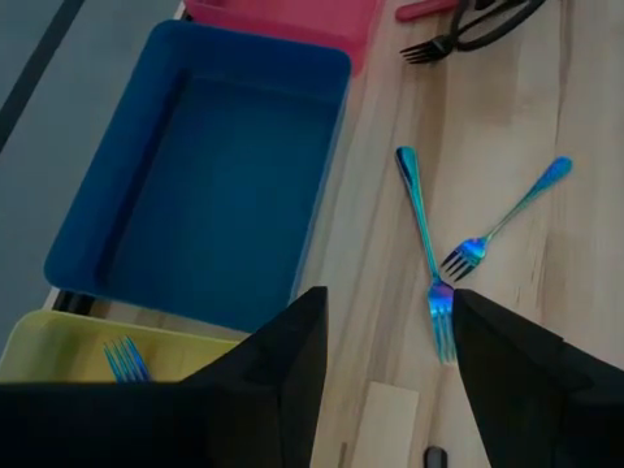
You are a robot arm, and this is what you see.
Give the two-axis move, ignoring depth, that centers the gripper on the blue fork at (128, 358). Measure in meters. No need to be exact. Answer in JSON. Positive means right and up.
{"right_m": -0.21, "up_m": -0.16}
